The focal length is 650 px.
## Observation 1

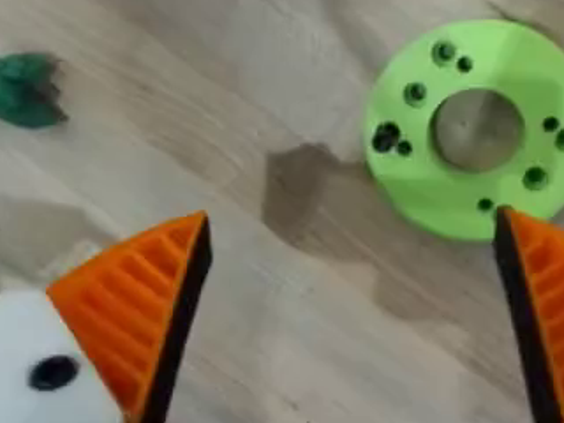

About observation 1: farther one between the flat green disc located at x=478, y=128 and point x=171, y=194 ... point x=171, y=194
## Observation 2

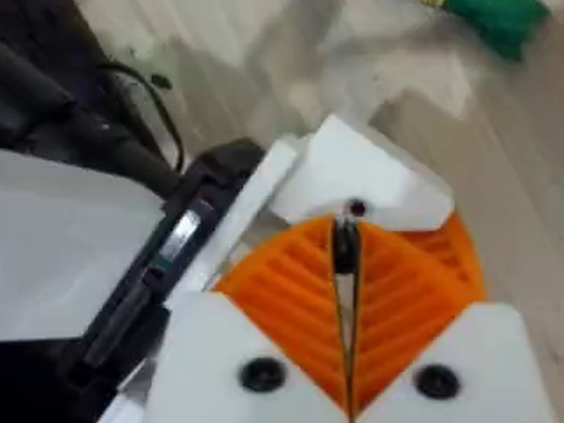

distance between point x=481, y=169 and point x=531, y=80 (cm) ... 6
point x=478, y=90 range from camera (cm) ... 36
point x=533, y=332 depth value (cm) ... 39
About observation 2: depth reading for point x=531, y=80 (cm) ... 35
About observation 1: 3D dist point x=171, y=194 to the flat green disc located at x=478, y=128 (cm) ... 15
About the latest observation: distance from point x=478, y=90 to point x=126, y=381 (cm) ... 24
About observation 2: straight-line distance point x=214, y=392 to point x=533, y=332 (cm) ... 32
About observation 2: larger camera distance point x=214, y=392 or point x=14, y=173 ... point x=14, y=173
